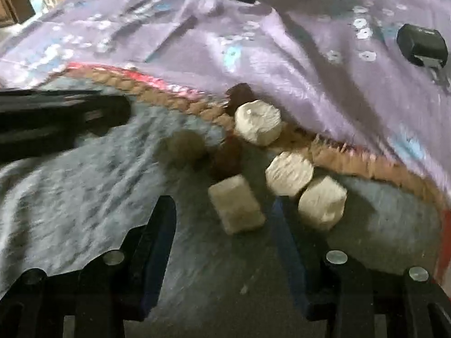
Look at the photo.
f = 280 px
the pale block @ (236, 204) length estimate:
3cm
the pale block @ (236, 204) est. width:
2cm
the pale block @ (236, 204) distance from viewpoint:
13cm
